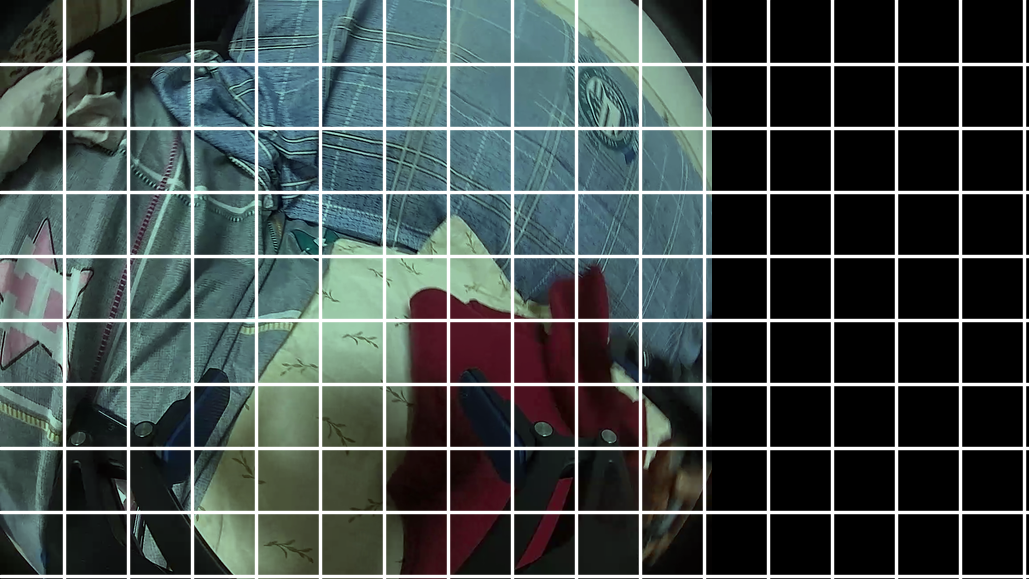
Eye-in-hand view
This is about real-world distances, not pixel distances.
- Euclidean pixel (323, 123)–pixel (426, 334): 24.2 centimeters
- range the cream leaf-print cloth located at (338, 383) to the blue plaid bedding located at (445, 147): 24.4 centimeters
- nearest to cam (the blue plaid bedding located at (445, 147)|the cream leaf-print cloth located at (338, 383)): The cream leaf-print cloth
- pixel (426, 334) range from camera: 17.0 centimeters
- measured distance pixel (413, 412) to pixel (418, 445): 2.3 centimeters
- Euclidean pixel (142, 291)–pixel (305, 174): 21.3 centimeters
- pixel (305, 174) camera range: 29.0 centimeters
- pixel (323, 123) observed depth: 26.1 centimeters
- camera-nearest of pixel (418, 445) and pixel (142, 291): Pixel (418, 445)
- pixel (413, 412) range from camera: 15.3 centimeters
